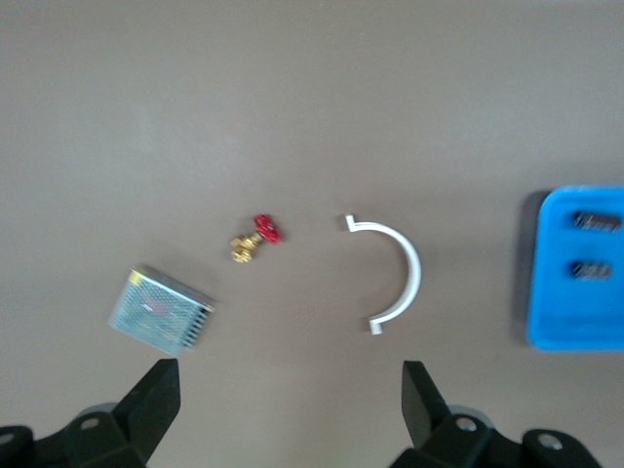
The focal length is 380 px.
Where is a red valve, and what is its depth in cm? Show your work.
Location: (267, 229)
Edge pixels: (258, 215), (276, 243)
Apparent size = sqrt((276 - 258)**2 + (243 - 215)**2) = 33 px
Real size ~ 5.0 cm
Depth = focal length * real size / apparent size = 380 * 5.0 / 33 = 57.6 cm
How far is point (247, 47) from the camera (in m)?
0.549
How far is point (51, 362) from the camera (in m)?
0.624
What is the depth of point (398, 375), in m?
0.644
